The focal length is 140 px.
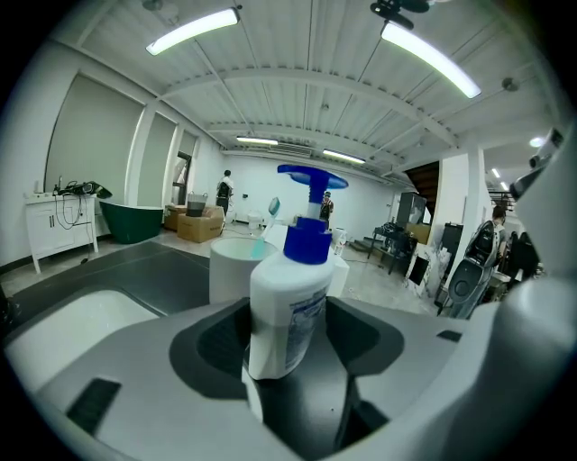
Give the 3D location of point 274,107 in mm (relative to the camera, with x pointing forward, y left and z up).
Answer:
(2167, 295, 2491)

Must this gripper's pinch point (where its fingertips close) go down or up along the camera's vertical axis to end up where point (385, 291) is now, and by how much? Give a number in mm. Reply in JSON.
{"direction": "down", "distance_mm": 863}

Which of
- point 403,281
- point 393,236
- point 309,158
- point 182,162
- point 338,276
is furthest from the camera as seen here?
point 309,158

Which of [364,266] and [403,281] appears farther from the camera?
[364,266]

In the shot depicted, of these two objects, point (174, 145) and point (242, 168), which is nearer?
point (174, 145)

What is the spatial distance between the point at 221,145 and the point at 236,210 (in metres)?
2.391

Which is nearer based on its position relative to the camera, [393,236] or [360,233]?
[393,236]

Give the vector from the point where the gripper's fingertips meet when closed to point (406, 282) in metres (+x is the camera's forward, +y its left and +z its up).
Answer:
(1.755, -2.041, -0.848)

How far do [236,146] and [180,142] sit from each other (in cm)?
204.4

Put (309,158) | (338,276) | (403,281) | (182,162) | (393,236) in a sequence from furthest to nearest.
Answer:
(309,158), (182,162), (393,236), (403,281), (338,276)

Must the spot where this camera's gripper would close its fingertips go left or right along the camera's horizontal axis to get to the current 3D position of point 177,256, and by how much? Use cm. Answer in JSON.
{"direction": "left", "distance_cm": 26.4}

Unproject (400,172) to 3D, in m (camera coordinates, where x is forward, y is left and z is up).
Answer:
(3.228, -3.357, 1.772)

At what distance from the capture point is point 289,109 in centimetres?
217.2

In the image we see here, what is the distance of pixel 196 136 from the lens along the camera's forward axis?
2.948 metres

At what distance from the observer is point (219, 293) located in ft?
0.417

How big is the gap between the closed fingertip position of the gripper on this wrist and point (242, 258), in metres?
0.060

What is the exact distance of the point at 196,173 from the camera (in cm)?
331.5

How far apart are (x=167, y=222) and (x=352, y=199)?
5.338 metres

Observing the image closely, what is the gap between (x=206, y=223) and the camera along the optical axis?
2279mm

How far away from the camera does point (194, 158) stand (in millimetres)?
3126

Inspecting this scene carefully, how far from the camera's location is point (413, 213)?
2679 millimetres

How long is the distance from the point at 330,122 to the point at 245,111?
6.132 feet

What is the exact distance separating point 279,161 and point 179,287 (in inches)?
192.16

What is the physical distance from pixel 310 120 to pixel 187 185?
3603 mm

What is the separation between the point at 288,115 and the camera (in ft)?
7.865

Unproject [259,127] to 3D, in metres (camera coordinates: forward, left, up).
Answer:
(2.865, 0.747, 2.592)

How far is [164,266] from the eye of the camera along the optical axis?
0.694 feet
